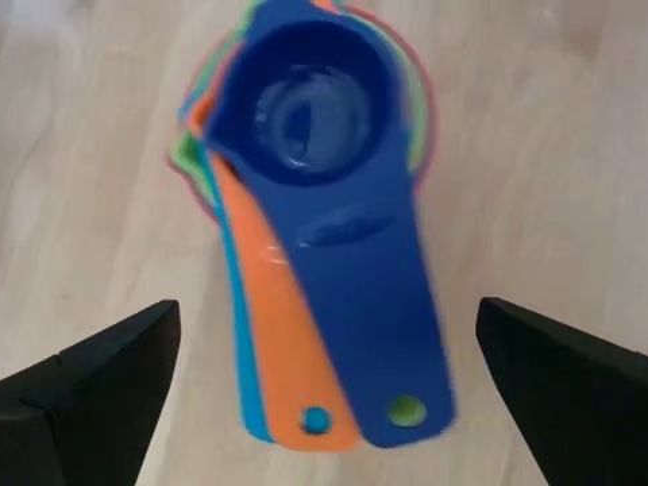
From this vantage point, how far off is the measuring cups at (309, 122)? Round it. It's 13 cm away.
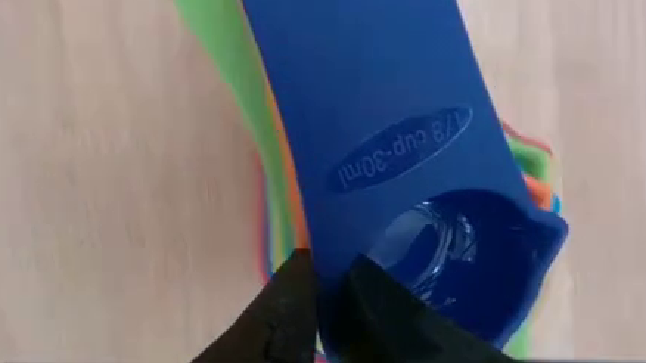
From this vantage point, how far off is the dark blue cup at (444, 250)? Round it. It's 12 cm away.
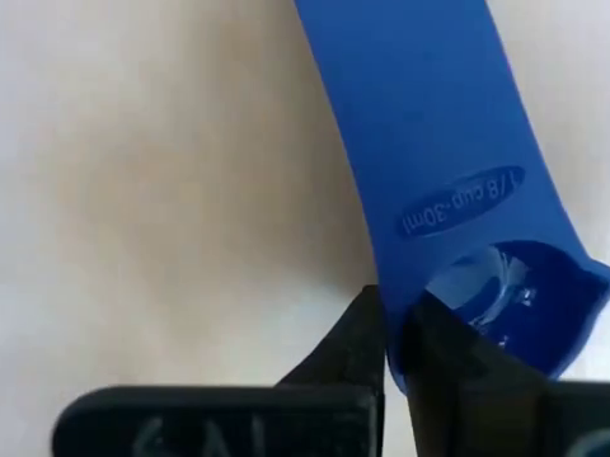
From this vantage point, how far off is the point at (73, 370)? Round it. It's 11 cm away.
